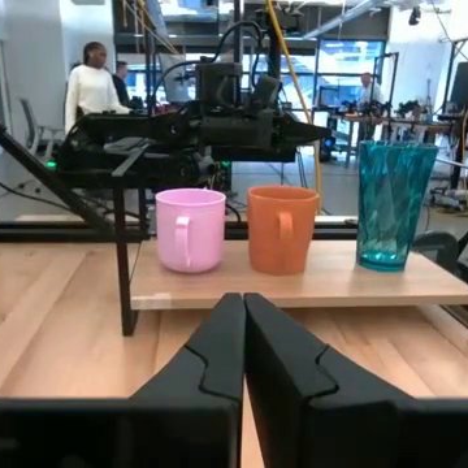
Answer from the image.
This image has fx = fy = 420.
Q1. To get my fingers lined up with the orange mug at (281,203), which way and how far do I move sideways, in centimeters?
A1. Approximately 7.4 cm right.

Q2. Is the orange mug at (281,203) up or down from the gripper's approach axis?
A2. Move down.

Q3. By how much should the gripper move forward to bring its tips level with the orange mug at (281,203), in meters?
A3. 0.375 m ahead.

